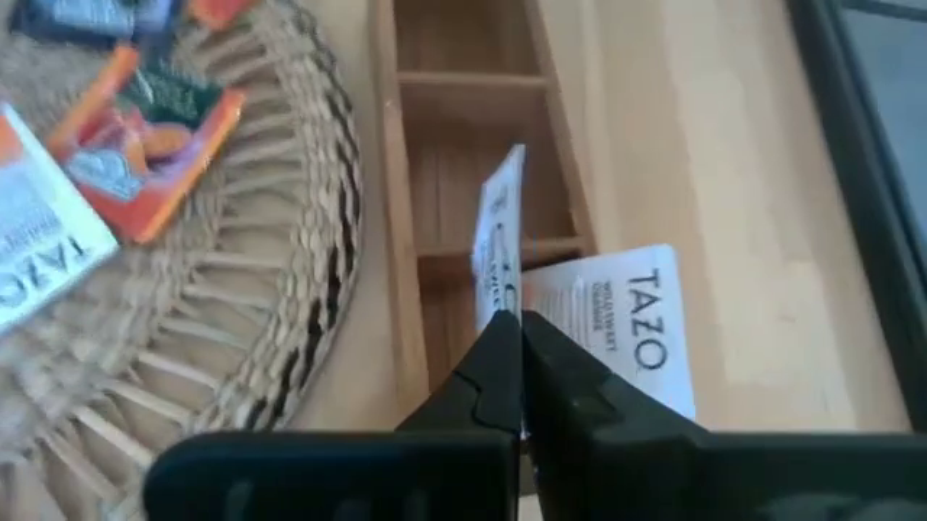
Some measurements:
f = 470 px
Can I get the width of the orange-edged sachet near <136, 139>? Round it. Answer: The real-world width of the orange-edged sachet near <136, 139> is close to 0.06 m.
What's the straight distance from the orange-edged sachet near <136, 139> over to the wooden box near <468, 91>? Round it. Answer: distance from the orange-edged sachet near <136, 139> to the wooden box near <468, 91> is roughly 0.15 m
